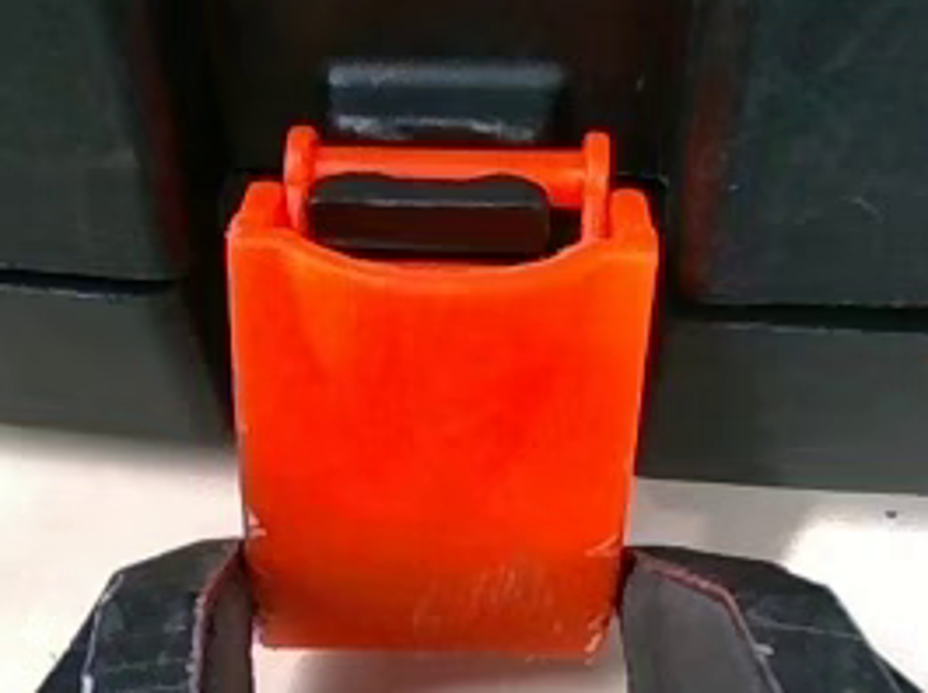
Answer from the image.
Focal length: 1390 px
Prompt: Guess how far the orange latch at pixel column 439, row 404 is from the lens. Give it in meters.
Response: about 0.094m

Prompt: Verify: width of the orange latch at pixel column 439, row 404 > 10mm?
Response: yes

